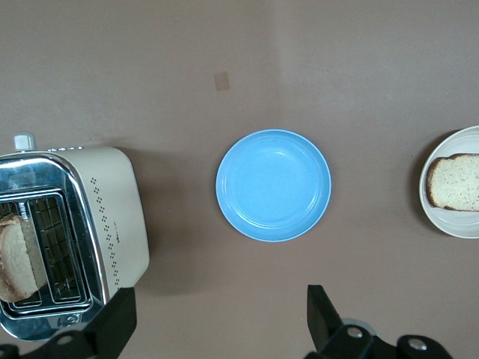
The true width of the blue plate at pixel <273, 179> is 7.9 inches.
